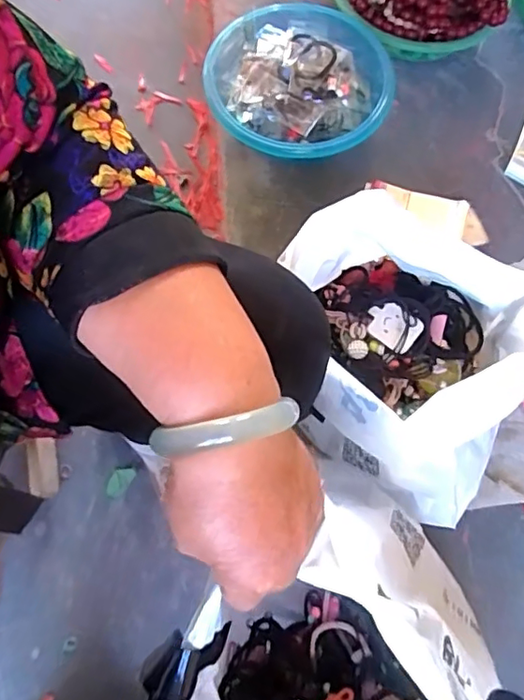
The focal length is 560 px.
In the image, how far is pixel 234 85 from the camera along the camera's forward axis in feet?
2.123

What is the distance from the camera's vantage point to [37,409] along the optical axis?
1.285ft

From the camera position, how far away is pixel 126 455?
76.8cm

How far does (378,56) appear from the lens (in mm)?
655

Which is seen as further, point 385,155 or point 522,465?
point 385,155

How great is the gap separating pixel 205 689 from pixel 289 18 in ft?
2.314

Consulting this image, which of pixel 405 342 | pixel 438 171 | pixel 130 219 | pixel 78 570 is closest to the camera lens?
pixel 130 219

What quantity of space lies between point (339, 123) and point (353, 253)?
7.90 inches

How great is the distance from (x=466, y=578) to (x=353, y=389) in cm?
24.0

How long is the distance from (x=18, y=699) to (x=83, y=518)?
7.59 inches

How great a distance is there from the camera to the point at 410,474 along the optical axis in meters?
0.486

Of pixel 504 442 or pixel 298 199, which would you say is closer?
pixel 504 442

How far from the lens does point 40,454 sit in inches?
28.72

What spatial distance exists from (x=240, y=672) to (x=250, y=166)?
20.59 inches

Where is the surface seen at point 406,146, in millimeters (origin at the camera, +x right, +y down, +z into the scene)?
(186, -262, 683)

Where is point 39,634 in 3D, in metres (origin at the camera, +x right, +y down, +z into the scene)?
(-0.256, 0.323, 0.712)

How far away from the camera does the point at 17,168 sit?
0.294 meters

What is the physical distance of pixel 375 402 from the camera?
44.2 cm

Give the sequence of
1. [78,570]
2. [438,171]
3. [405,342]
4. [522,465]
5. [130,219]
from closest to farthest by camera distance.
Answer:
[130,219] < [405,342] < [522,465] < [438,171] < [78,570]

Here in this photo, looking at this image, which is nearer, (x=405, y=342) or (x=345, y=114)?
(x=405, y=342)

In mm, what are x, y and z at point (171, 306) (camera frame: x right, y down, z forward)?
(-45, -23, 279)

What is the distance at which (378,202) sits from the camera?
0.525 m

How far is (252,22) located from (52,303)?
1.725ft
